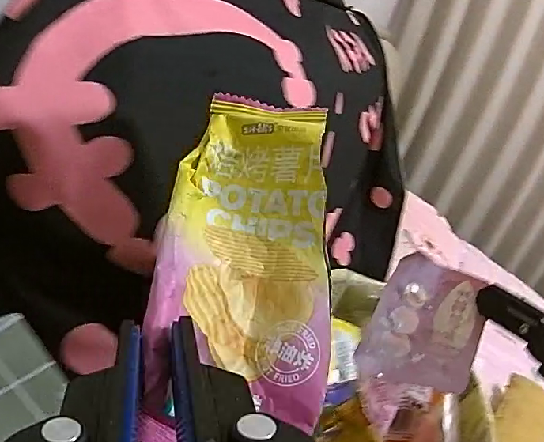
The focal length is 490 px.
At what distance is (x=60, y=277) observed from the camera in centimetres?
28.3

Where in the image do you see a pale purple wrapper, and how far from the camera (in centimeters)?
(425, 329), 28.0 centimeters

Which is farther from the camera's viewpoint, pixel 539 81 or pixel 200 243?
pixel 539 81

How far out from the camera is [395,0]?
5.917 feet

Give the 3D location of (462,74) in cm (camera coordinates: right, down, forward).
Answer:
(81.9, -58.7, 185.3)

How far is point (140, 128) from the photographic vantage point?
0.257 metres

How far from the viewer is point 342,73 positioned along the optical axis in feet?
1.977

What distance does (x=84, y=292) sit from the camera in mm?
292

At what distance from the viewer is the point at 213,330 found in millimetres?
140

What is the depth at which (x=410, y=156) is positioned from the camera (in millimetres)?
2045

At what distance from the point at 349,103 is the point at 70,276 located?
0.461m

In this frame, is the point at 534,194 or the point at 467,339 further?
the point at 534,194

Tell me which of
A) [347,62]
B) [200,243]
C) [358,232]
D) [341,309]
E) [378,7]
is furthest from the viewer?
[378,7]

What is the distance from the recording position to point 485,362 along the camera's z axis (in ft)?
3.720

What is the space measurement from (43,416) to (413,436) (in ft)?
0.870

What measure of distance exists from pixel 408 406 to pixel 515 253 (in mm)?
1952

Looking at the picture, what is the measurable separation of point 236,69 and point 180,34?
0.059m

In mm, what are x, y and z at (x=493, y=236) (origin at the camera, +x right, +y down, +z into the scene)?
(1005, 64, 2029)
